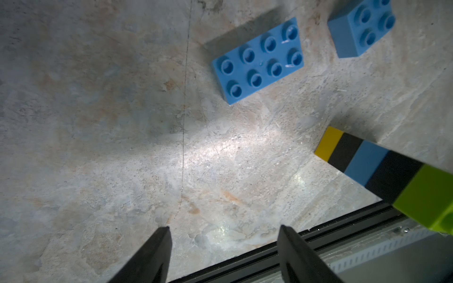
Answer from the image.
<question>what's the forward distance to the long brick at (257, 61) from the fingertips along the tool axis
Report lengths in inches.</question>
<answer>2.5</answer>
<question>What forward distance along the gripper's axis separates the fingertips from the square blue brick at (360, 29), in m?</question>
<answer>0.078</answer>
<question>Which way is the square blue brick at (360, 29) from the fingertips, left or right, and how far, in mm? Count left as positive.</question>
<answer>-101</answer>
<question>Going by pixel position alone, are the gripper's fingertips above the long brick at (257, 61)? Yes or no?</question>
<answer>no</answer>
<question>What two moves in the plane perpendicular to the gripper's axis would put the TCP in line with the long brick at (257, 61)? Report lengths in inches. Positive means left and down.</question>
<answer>[-0.9, -3.4]</answer>
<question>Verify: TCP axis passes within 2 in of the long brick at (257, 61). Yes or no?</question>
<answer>no</answer>
